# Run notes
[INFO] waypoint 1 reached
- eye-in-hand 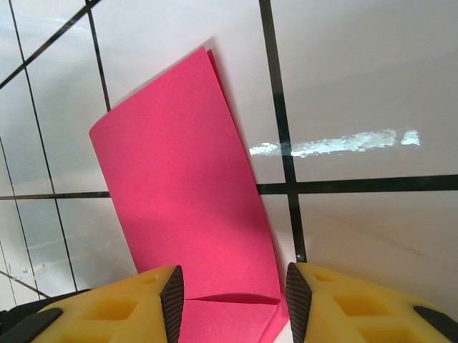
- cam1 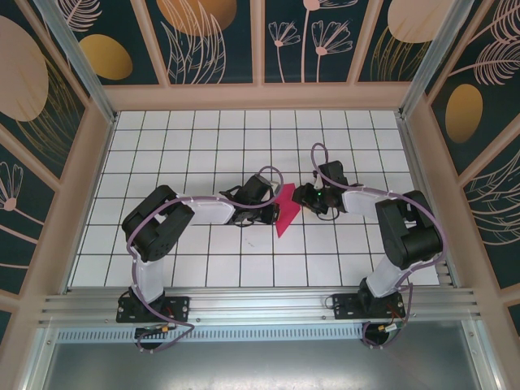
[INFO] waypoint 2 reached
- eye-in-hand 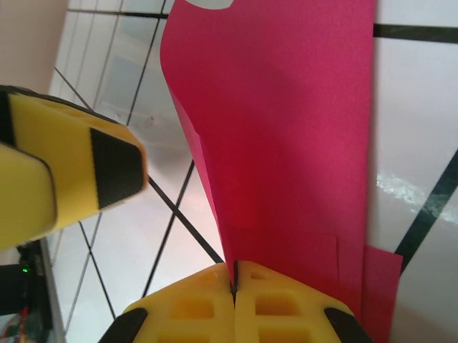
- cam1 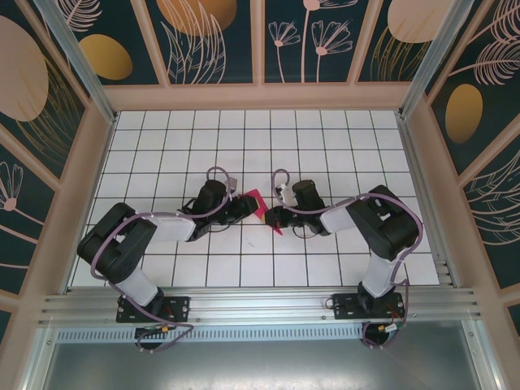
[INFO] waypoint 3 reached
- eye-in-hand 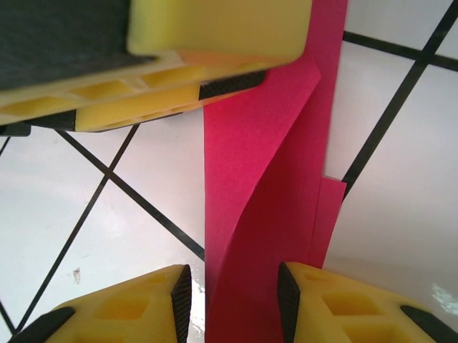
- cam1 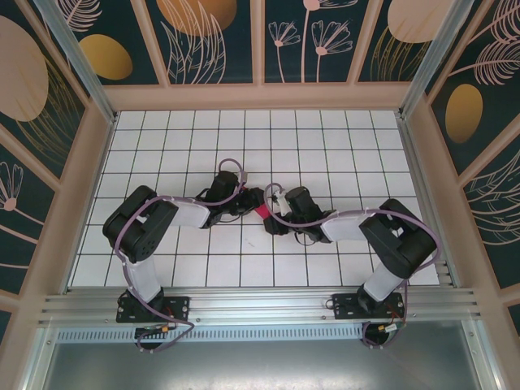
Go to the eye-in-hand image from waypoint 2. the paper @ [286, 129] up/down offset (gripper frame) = up: 0.042 m
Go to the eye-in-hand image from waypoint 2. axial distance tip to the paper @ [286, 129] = 0.030 m
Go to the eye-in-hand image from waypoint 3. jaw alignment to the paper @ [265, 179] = right: 0.011 m, then up: 0.026 m
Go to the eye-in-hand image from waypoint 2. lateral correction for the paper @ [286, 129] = right
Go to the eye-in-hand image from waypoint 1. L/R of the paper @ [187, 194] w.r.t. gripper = left
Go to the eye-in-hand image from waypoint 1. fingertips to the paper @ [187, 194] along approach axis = 0.040 m
